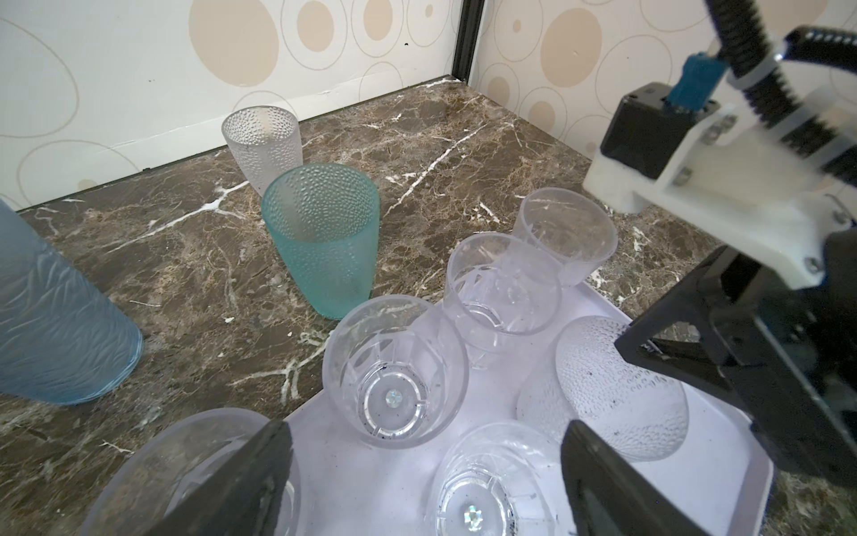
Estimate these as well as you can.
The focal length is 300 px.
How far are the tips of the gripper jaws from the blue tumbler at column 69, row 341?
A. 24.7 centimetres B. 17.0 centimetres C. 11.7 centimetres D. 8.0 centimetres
A.
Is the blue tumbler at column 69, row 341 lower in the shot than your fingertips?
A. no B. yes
A.
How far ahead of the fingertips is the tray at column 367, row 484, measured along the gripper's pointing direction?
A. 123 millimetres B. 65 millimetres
B.
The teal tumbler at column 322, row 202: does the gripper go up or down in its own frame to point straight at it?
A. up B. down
A.
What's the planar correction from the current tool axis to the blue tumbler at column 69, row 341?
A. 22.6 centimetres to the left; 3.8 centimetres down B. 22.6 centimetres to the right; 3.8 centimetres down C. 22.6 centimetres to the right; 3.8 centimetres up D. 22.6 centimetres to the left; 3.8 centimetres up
A.
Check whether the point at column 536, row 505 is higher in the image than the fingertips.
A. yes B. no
B.
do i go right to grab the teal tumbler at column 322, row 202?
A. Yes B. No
B.
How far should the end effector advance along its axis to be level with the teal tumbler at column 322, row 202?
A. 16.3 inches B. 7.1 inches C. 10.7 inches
B.
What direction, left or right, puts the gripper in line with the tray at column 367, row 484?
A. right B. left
B.
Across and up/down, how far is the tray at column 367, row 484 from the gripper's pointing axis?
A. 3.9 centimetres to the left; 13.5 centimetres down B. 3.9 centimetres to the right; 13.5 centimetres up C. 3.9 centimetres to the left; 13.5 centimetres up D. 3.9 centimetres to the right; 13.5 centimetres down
A.
